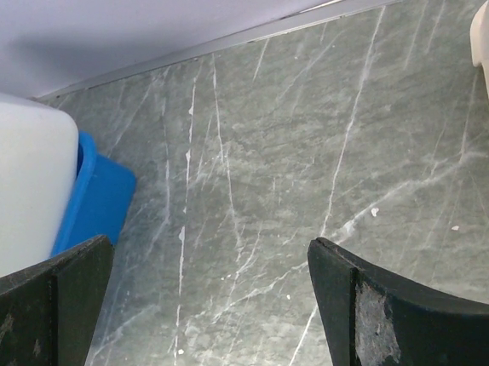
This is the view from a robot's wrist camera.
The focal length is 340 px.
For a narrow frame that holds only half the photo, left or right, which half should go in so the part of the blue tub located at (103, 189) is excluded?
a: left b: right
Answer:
b
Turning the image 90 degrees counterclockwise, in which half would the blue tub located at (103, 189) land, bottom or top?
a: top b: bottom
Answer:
b
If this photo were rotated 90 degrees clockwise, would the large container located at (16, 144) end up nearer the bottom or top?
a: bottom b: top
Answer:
b
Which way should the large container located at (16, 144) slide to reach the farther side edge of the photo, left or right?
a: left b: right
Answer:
b
